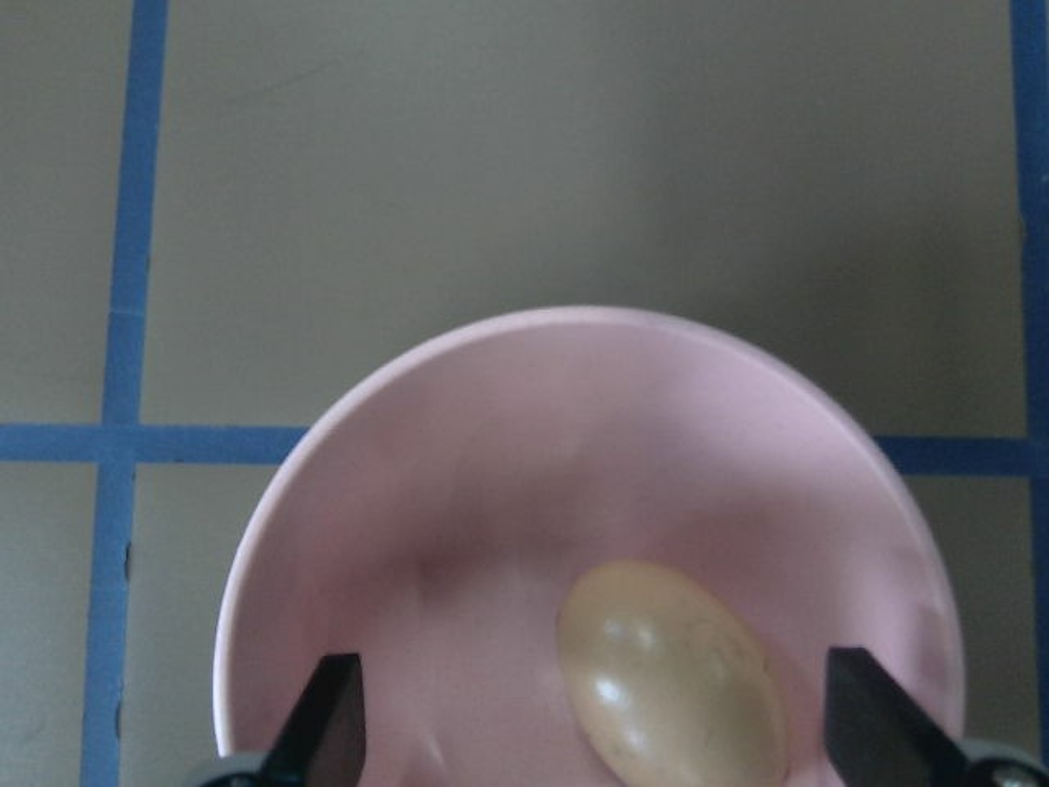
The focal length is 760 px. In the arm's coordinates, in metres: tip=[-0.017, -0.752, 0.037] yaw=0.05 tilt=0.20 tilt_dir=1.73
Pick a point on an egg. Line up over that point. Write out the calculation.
Egg: at (672, 689)
Spot straight below the gripper: (586, 661)
Gap right in the image ≈ 0.018 m
Gap up in the image ≈ -0.004 m
Image right, in the arm's axes = (cos(yaw), sin(yaw)) = (cos(0.05), sin(0.05)) = (0.999, 0.050)
Image up, in the arm's axes = (-sin(yaw), cos(yaw)) = (-0.050, 0.999)
Move = gap right × image right + gap up × image up = 0.018 × (0.999, 0.050) + (-0.004) × (-0.050, 0.999) = (0.018, -0.003) m
Target = tip + move = (-0.017, -0.752) + (0.018, -0.003) = (0.001, -0.755) m
Distance to move = √(0.018² + (-0.003)²) = 0.018 m
Lined up already (within 0.02 m)? 0.018 < 0.02, so yes
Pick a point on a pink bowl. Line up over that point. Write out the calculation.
Pink bowl: at (536, 446)
Spot straight below the gripper: (586, 661)
Gap right in the image ≈ -0.011 m
Gap up in the image ≈ 0.048 m
Image right, in the arm's axes = (cos(yaw), sin(yaw)) = (cos(0.05), sin(0.05)) = (0.999, 0.050)
Image up, in the arm's axes = (-sin(yaw), cos(yaw)) = (-0.050, 0.999)
Move = gap right × image right + gap up × image up = -0.011 × (0.999, 0.050) + 0.048 × (-0.050, 0.999) = (-0.013, 0.047) m
Target = tip + move = (-0.017, -0.752) + (-0.013, 0.047) = (-0.030, -0.705) m
Distance to move = √((-0.013)² + 0.047²) = 0.049 m
Lined up already (within 0.02 m)? 0.049 ≥ 0.02, so no
